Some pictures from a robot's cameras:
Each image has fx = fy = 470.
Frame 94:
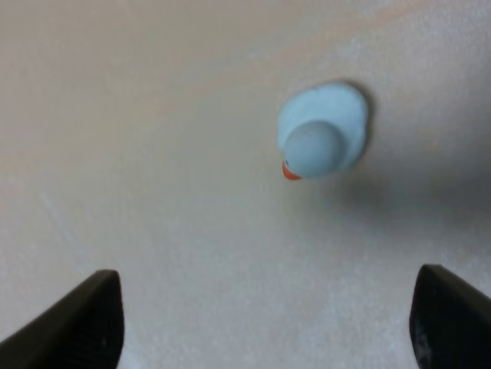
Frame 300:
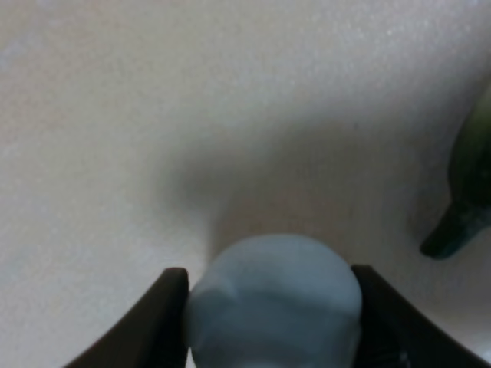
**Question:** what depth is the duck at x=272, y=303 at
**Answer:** 9.7 cm.

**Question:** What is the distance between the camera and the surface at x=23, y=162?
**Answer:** 14.9 cm.

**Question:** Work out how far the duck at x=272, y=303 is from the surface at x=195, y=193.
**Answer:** 5.3 cm.

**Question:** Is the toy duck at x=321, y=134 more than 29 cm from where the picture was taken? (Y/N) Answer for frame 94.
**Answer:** N.

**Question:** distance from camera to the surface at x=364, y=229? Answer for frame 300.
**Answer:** 13.4 cm.

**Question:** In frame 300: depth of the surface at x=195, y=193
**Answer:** 14.1 cm.

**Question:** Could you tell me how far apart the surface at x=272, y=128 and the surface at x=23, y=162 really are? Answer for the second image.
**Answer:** 8.0 cm.

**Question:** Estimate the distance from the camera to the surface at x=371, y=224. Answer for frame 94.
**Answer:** 27.6 cm.

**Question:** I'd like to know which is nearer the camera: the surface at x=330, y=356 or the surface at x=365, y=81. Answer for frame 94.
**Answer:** The surface at x=365, y=81.

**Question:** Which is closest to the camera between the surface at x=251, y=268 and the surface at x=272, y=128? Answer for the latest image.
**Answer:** The surface at x=251, y=268.

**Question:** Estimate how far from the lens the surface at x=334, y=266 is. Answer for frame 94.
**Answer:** 28.5 cm.

